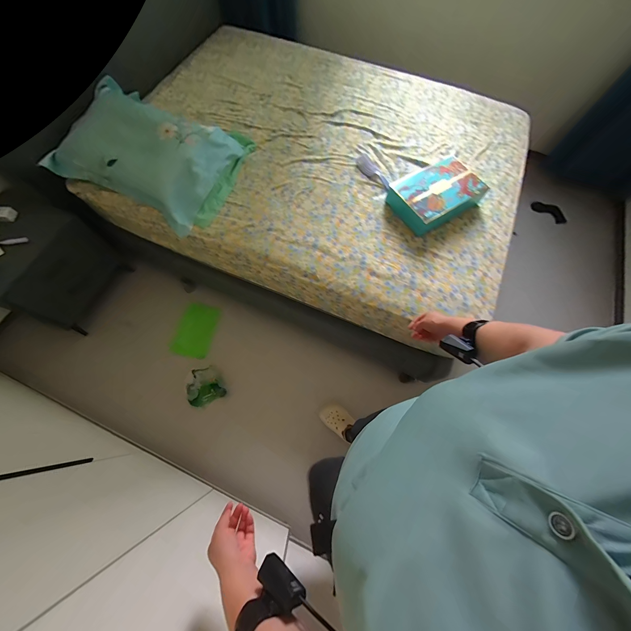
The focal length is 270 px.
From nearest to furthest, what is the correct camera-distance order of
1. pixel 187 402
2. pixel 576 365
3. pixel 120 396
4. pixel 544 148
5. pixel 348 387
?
pixel 576 365
pixel 120 396
pixel 187 402
pixel 348 387
pixel 544 148

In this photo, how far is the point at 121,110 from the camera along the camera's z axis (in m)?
1.053

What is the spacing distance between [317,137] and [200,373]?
1278 mm

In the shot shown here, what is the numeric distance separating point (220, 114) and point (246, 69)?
35.8 centimetres

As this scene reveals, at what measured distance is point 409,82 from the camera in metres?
1.476

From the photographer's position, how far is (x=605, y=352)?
20.1 cm

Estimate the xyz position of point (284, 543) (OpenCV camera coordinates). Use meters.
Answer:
(-0.118, 0.868, 1.015)

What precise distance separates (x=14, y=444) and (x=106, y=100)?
1.263 meters

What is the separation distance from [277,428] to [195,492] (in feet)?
1.439

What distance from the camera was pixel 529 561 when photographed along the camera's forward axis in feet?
0.473

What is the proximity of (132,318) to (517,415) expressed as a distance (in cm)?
153.6

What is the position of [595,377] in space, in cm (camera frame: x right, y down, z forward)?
(20.8, 4.6, 19.8)

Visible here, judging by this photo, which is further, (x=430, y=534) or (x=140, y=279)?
(x=140, y=279)

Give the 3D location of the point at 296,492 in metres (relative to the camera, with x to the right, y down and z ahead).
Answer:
(-0.091, 0.826, 1.247)

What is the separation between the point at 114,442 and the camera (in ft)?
3.611

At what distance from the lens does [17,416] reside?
88.0cm

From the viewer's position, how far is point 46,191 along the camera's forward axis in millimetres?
1118

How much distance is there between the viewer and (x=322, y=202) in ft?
3.806

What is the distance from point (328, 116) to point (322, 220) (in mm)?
669

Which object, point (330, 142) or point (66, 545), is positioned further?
point (330, 142)

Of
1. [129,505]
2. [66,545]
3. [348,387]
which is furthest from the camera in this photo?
[348,387]

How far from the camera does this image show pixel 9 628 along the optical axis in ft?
1.782

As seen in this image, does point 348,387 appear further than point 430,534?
Yes
